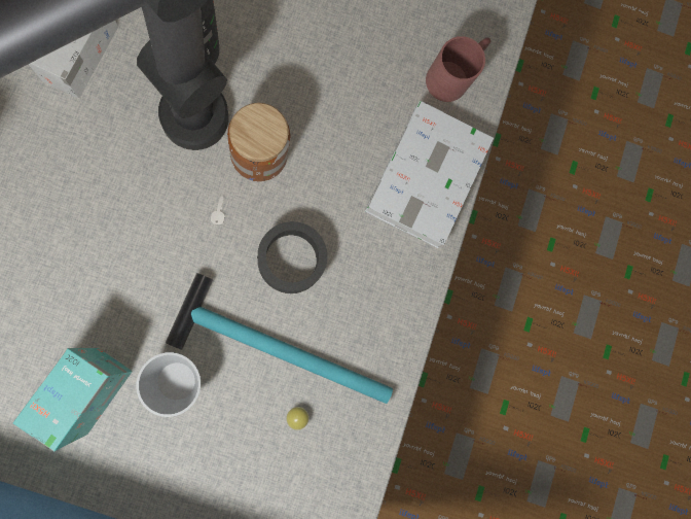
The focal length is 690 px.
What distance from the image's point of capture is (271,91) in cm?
107.2

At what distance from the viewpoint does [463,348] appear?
5.720 ft

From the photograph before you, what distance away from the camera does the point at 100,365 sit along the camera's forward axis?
0.868 meters

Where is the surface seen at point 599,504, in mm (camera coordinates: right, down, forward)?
(630, 605, 1737)

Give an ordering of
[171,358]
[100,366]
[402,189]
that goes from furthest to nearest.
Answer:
[402,189] > [171,358] > [100,366]

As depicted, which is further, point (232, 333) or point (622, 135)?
point (622, 135)

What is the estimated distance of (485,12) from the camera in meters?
1.132

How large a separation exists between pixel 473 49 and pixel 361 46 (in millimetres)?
177

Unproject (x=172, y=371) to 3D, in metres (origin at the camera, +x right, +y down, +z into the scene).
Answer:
(-0.251, 0.161, 0.997)

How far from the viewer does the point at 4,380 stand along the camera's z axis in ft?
3.186

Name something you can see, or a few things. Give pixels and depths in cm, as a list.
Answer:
- hammer (263, 343): 99.7 cm
- cup (168, 384): 99.4 cm
- ball (297, 418): 98.3 cm

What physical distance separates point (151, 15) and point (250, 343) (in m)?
0.483

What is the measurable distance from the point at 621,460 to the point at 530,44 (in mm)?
1101

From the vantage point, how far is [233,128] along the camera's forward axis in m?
0.935

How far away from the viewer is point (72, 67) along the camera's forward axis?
963 millimetres

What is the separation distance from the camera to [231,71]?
3.504ft

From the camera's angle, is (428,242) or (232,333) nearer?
(232,333)

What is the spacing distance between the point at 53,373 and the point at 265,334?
30.8 cm
